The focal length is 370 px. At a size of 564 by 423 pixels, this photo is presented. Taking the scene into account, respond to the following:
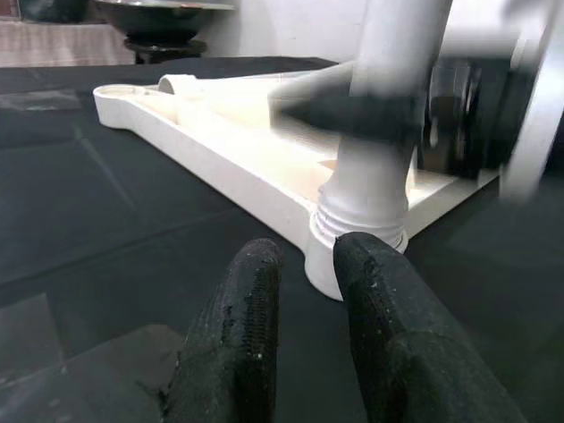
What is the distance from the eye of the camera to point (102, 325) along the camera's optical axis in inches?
7.86

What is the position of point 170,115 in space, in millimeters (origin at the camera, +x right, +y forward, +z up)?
(-132, 434, 112)

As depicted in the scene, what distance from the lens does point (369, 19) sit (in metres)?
0.15

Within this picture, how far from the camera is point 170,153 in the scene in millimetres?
374

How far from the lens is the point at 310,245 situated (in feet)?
0.75

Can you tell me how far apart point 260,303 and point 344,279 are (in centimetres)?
2.6

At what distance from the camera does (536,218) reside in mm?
349

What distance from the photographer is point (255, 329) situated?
6.3cm

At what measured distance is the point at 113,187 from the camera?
0.32 m

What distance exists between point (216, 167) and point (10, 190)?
0.553ft

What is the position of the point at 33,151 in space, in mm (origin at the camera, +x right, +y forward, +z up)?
(-247, 366, 59)

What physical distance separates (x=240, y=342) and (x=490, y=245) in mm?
300

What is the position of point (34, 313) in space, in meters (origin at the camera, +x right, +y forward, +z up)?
(-0.136, 0.203, -0.056)

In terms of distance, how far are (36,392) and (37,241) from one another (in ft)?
0.39

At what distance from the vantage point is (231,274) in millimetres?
78

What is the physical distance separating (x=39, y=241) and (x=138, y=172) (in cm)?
11.7

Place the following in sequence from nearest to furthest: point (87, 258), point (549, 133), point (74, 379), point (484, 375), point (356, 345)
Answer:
1. point (484, 375)
2. point (356, 345)
3. point (549, 133)
4. point (74, 379)
5. point (87, 258)

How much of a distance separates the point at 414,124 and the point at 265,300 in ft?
0.38

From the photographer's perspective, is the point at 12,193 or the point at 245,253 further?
the point at 12,193

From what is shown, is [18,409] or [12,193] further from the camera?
[12,193]

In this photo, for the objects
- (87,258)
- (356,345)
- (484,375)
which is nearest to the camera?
(484,375)

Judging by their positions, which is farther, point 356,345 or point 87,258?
point 87,258

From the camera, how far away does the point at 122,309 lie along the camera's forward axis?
21.0cm
